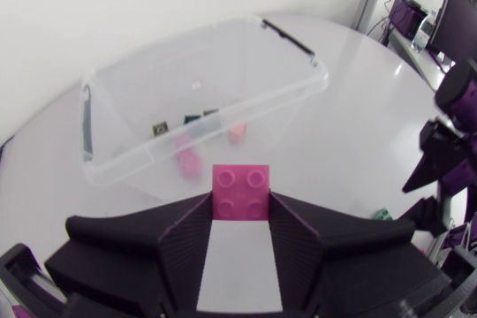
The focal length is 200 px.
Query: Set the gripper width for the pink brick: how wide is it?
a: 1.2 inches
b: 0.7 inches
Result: a
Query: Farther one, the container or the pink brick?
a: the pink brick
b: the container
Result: b
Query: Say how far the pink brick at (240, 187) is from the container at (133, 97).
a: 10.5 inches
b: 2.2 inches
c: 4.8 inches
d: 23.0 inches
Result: a
